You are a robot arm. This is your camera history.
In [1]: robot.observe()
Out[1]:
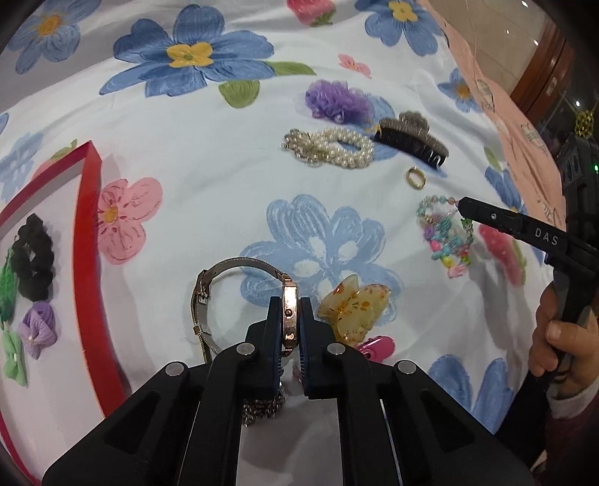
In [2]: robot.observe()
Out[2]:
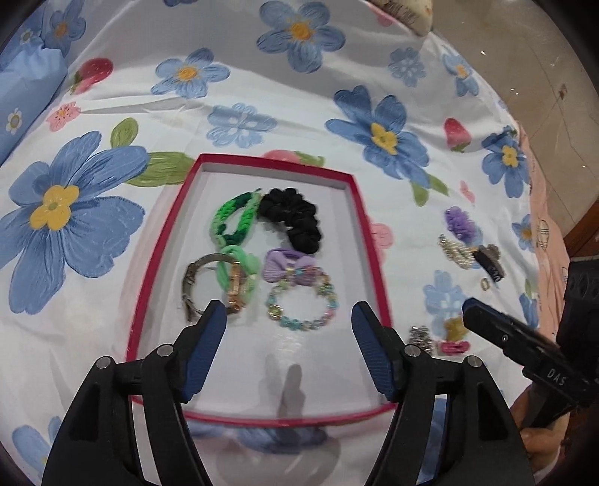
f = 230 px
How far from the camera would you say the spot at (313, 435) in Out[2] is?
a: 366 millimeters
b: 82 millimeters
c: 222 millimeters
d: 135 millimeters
d: 135 millimeters

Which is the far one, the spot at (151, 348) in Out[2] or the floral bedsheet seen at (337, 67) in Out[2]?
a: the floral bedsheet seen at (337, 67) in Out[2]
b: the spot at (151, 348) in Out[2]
a: the floral bedsheet seen at (337, 67) in Out[2]

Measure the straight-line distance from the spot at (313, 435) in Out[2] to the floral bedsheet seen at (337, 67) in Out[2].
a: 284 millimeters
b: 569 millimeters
b: 569 millimeters

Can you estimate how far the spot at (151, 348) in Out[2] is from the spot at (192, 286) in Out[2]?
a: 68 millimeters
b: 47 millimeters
a: 68 millimeters

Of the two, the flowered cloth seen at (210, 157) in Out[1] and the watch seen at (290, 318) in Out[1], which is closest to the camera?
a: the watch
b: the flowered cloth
a: the watch

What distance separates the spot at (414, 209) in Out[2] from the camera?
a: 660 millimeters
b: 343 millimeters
b: 343 millimeters

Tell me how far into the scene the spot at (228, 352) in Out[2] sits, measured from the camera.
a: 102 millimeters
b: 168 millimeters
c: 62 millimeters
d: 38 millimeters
b: 168 millimeters

